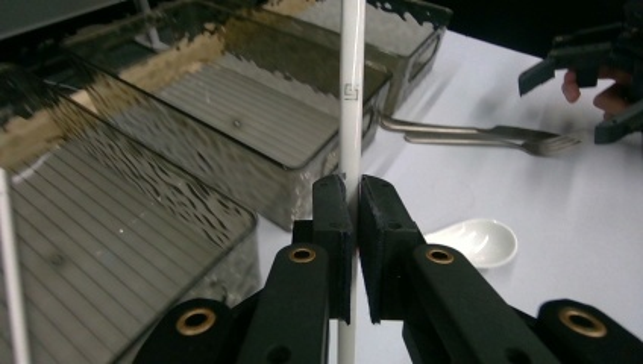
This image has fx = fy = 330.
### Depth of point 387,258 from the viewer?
Looks like 7.7 cm.

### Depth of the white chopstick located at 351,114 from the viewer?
Looks like 10.0 cm.

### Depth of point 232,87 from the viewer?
Looks like 39.0 cm.

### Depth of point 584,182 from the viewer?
Looks like 33.1 cm.

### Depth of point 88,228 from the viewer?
Looks like 25.5 cm.

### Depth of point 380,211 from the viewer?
Looks like 8.3 cm.

